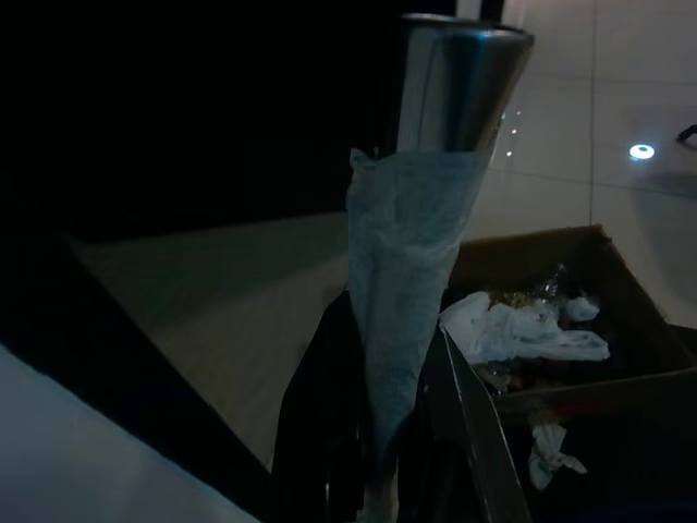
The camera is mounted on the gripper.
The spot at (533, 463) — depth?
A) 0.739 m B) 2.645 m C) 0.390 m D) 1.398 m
A
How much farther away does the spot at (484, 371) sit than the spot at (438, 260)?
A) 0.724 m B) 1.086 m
A
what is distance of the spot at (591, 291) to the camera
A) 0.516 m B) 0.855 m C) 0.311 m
B
